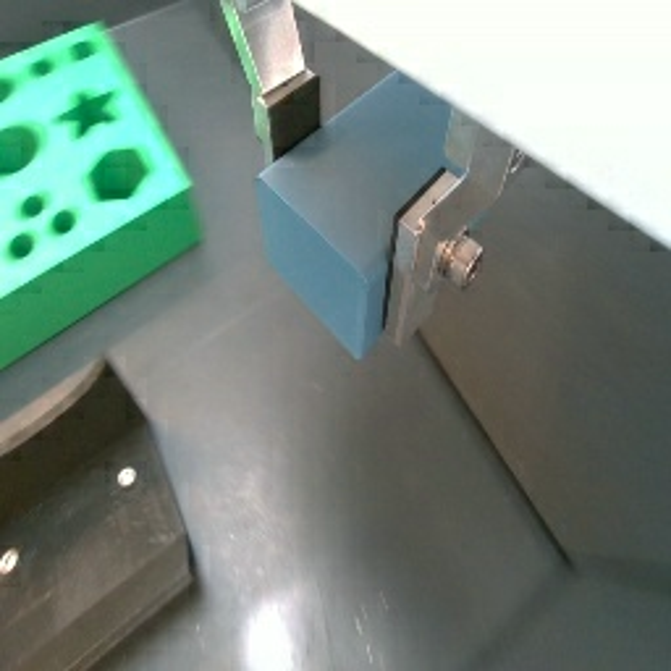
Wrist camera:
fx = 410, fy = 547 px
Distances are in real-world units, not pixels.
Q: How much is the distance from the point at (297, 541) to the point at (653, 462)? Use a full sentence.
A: The point at (297, 541) and the point at (653, 462) are 21.6 centimetres apart.
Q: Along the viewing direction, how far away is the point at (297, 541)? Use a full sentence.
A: Measured from the camera, the point at (297, 541) is 27.1 centimetres away.
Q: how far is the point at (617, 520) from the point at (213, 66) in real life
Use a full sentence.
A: The estimated distance from the point at (617, 520) to the point at (213, 66) is 50.5 centimetres.
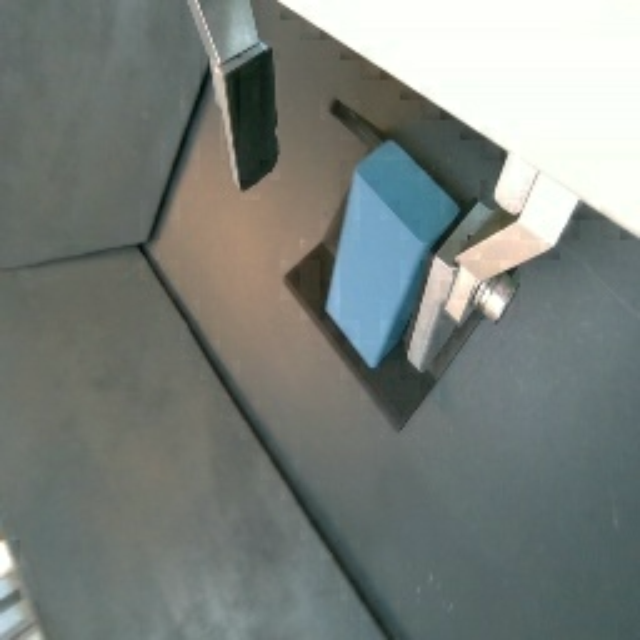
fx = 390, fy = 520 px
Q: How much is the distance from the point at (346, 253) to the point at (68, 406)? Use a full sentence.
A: The point at (346, 253) and the point at (68, 406) are 30.1 centimetres apart.
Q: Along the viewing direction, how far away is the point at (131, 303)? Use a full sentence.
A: Measured from the camera, the point at (131, 303) is 41.0 centimetres away.
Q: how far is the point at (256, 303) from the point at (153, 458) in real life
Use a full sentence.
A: The estimated distance from the point at (256, 303) to the point at (153, 458) is 14.1 centimetres.
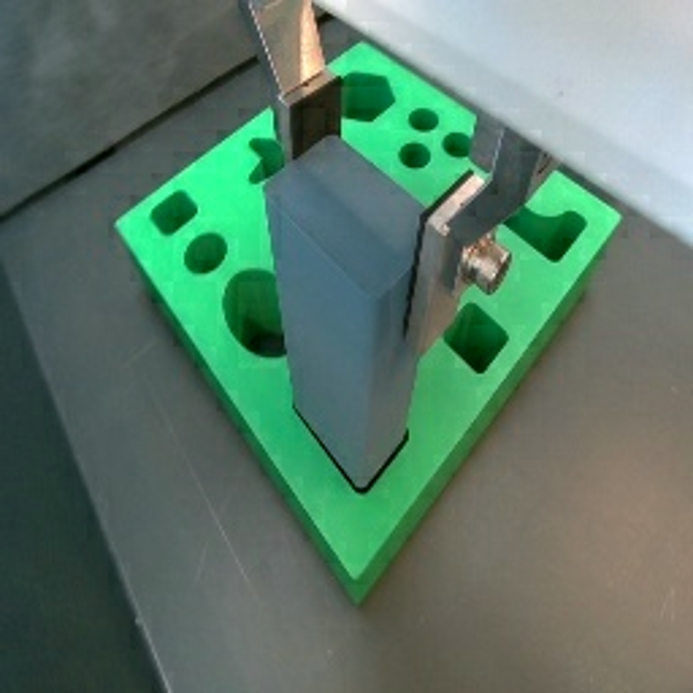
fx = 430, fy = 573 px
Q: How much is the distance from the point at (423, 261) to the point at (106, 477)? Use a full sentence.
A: The point at (423, 261) and the point at (106, 477) are 22.9 centimetres apart.
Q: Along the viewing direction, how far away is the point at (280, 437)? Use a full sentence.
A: Measured from the camera, the point at (280, 437) is 20.7 centimetres away.
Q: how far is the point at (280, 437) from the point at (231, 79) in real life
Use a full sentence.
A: The estimated distance from the point at (280, 437) to the point at (231, 79) is 33.6 centimetres.
